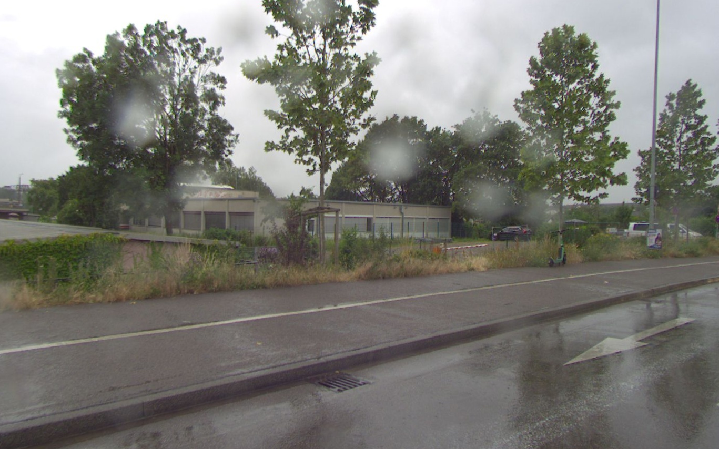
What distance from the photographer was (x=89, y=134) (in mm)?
33717

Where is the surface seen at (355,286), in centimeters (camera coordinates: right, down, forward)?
(-9, 118, 1037)

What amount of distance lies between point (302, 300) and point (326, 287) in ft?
4.93

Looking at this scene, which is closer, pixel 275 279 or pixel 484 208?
pixel 275 279

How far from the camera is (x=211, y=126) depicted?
3822 cm

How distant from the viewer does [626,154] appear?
20599 millimetres

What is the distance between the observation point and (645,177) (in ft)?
96.4

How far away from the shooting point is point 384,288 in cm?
1033

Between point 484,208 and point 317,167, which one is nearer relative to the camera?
point 317,167

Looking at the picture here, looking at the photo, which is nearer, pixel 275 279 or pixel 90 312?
pixel 90 312

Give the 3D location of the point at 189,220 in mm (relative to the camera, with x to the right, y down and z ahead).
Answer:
(-18480, -462, 55228)

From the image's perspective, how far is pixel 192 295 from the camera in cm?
848

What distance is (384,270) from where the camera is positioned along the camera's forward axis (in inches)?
482

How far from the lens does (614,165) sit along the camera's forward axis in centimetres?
1991

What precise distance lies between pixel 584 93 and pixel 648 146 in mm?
11613

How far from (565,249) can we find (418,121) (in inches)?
2468

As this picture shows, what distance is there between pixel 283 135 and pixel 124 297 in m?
5.54

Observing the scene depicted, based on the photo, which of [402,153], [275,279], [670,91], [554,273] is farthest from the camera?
[402,153]

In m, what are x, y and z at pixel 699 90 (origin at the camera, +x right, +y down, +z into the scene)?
(17.44, -6.66, 28.79)

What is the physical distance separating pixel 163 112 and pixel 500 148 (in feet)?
131

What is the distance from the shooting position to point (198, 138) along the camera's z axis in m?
34.6

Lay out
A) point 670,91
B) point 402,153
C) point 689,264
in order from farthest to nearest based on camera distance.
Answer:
point 402,153
point 670,91
point 689,264

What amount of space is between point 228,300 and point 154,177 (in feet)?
85.0
